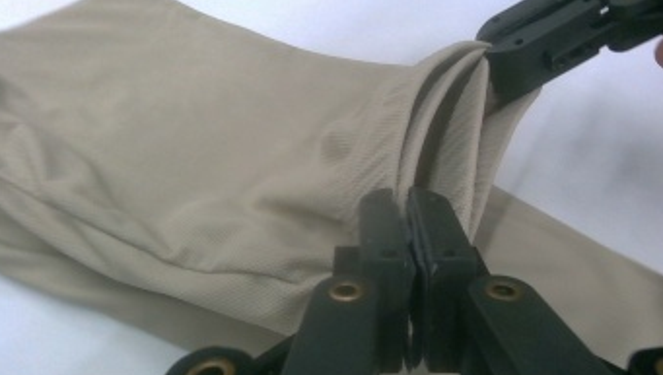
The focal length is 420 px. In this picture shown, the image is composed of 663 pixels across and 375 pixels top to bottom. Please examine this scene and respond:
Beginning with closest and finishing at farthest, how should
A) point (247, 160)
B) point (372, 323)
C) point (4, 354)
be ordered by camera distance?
1. point (372, 323)
2. point (4, 354)
3. point (247, 160)

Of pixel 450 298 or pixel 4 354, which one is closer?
pixel 450 298

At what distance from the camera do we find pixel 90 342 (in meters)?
0.16

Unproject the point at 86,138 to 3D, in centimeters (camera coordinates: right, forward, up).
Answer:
(-12.0, 21.5, 2.4)

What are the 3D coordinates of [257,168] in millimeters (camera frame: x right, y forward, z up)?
(-37, 214, 10)

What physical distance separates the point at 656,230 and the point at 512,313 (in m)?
0.22

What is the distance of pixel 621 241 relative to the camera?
0.21 meters

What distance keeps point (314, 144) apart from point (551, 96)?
0.601ft

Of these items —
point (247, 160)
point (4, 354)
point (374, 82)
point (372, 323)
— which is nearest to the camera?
point (372, 323)

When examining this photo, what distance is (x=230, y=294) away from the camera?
16.1 centimetres

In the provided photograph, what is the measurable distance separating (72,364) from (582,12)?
221 mm

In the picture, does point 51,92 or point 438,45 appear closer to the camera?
point 51,92

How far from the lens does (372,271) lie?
77 mm

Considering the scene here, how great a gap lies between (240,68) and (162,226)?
0.395 feet

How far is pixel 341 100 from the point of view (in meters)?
0.26

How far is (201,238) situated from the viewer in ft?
0.58

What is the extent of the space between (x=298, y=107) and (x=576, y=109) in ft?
0.64

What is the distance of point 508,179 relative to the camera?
9.18 inches

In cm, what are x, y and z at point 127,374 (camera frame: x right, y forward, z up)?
(-7.2, 15.2, -6.6)

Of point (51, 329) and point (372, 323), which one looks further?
point (51, 329)

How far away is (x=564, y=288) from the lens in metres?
0.19

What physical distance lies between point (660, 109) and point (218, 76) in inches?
12.44

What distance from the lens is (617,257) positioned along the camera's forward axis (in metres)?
0.21
